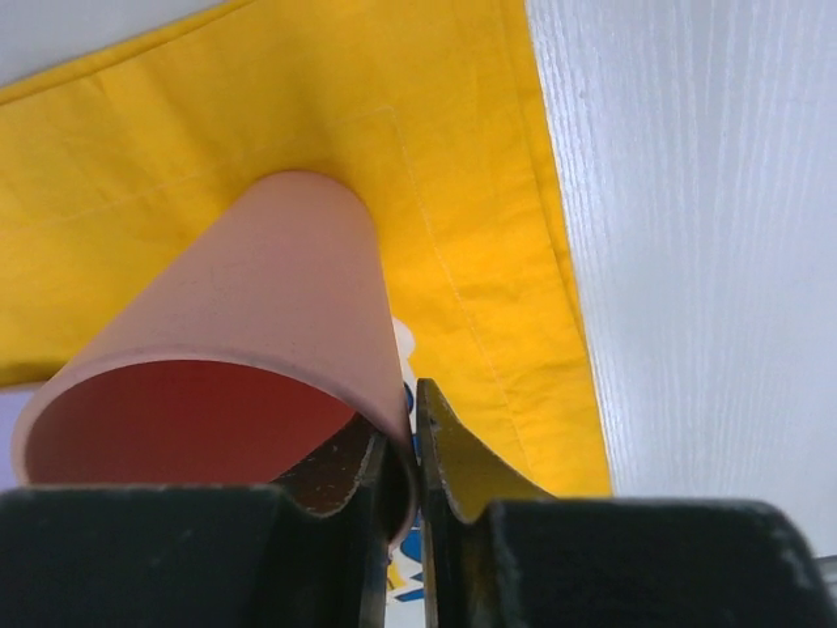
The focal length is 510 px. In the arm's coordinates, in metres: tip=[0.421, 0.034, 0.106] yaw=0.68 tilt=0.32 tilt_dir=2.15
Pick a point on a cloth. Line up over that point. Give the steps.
Cloth: at (406, 98)
Where the gripper would land: (401, 260)
Gap right in the picture: about 0.002 m
Gap up in the picture: about 0.066 m
Picture right, in the arm's axes = (cos(yaw), sin(yaw)) = (cos(0.68), sin(0.68)) = (0.778, 0.629)
Picture up, in the arm's axes = (-sin(yaw), cos(yaw)) = (-0.629, 0.778)
Move = gap right * picture right + gap up * picture up = 0.002 * (0.778, 0.629) + 0.066 * (-0.629, 0.778) = (-0.040, 0.053) m
Target = tip + move = (0.421, 0.034) + (-0.040, 0.053) = (0.381, 0.087) m
Length of the move = sqrt((-0.040)^2 + 0.053^2) = 0.066 m
Lined up already (within 0.02 m)? 0.066 >= 0.02, so no
